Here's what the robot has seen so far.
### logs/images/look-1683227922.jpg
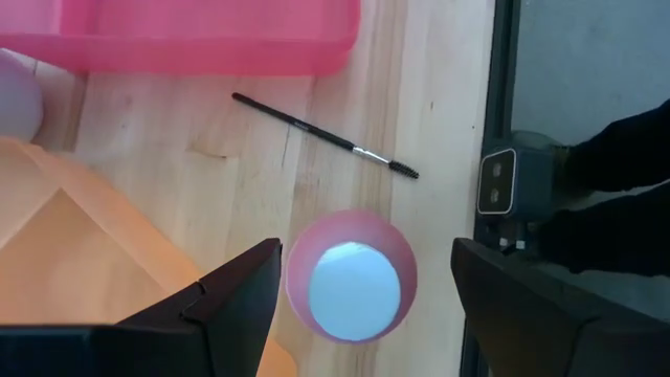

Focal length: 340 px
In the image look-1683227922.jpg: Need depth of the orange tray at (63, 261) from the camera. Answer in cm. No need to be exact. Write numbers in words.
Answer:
twenty-six centimetres
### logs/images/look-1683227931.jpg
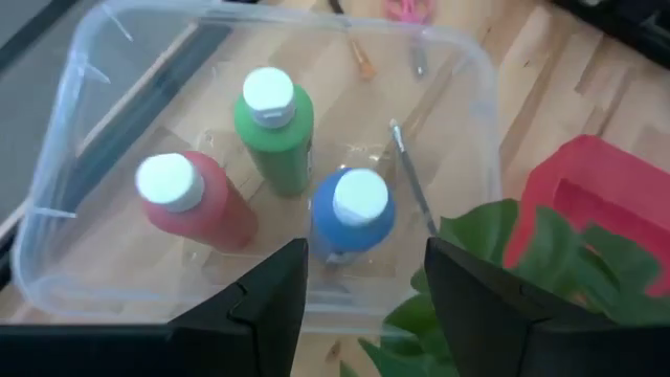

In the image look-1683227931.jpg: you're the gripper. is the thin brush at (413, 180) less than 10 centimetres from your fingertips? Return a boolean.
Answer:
false
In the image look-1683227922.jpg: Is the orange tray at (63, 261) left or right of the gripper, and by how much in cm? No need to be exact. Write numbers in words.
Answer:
left twenty-two centimetres
